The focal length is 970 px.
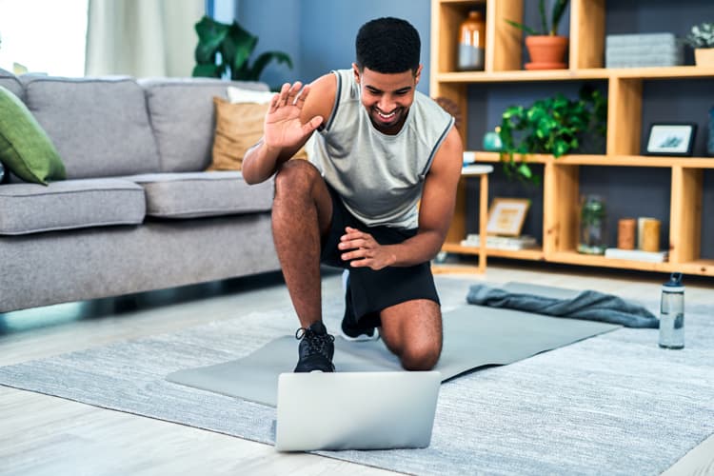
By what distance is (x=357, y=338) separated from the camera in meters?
2.76

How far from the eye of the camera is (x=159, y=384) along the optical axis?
228 centimetres

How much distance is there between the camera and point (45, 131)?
3346mm

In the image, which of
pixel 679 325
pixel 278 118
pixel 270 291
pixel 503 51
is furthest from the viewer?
pixel 503 51

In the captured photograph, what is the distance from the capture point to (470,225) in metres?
4.87

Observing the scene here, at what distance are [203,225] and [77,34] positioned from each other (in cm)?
146

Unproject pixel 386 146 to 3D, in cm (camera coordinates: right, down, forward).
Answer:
(7, -22, 226)

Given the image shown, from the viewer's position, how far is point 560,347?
2764 mm

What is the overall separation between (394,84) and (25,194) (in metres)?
1.31

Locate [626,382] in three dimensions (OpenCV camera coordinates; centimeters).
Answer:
(66, 35, 237)

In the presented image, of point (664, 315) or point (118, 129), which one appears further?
point (118, 129)

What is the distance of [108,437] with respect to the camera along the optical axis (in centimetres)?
187

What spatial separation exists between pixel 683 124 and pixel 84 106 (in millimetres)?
2454

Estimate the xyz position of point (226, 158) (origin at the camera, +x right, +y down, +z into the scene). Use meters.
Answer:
(-0.54, -0.33, 3.96)

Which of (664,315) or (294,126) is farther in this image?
(664,315)

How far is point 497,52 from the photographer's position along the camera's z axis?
175 inches

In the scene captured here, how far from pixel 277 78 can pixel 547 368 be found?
323cm

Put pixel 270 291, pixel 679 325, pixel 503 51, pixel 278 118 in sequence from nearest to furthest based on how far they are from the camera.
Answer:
pixel 278 118
pixel 679 325
pixel 270 291
pixel 503 51

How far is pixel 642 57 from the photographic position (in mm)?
4070

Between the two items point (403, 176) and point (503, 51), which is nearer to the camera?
point (403, 176)

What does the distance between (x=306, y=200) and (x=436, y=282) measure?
5.92 ft

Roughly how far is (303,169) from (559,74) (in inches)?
90.2

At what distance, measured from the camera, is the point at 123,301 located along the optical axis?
3.44 m
